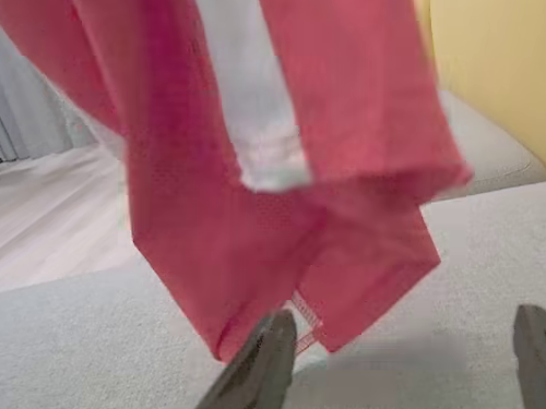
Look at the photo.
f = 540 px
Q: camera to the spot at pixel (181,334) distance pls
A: 351 mm or so.
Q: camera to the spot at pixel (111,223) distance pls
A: 2125 mm or so.
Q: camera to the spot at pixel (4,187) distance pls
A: 3252 mm or so.
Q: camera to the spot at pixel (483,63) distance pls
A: 1028 mm or so.
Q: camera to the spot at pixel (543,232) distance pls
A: 366 mm or so.
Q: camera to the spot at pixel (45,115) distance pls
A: 3993 mm or so.
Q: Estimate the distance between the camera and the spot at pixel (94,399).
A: 310 mm.
